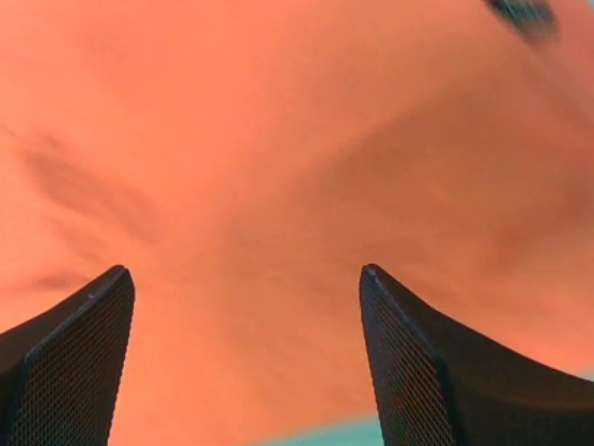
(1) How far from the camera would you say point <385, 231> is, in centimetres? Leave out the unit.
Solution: 21.0
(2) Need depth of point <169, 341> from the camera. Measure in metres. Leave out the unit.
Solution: 0.258
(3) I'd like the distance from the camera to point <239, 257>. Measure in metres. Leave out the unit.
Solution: 0.231
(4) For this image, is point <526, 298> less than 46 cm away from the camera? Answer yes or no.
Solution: yes
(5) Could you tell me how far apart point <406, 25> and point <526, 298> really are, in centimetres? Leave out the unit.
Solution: 10.2
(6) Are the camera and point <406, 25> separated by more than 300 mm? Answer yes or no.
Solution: no
